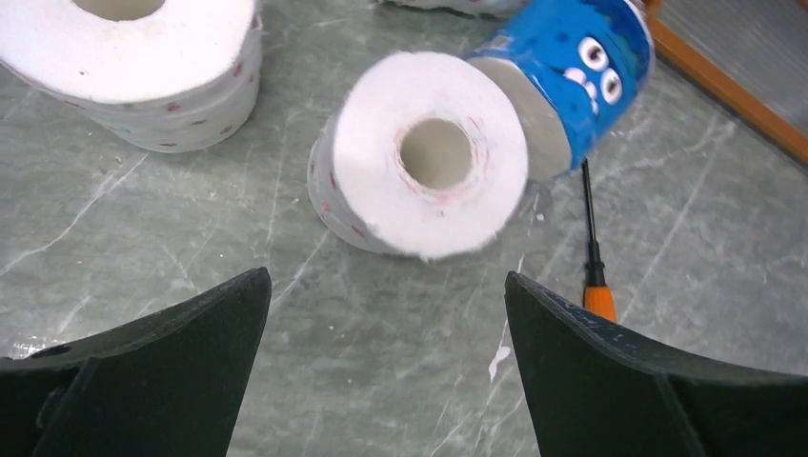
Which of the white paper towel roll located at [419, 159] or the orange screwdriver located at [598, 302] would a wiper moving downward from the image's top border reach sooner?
the white paper towel roll
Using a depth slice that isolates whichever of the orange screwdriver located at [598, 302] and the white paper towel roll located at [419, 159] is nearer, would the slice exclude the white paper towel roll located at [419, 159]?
no
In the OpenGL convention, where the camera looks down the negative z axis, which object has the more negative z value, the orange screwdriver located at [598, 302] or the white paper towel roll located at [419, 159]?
the orange screwdriver
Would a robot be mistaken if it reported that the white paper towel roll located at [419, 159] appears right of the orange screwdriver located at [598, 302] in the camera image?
yes
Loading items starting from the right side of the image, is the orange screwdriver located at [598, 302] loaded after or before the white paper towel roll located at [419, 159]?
before
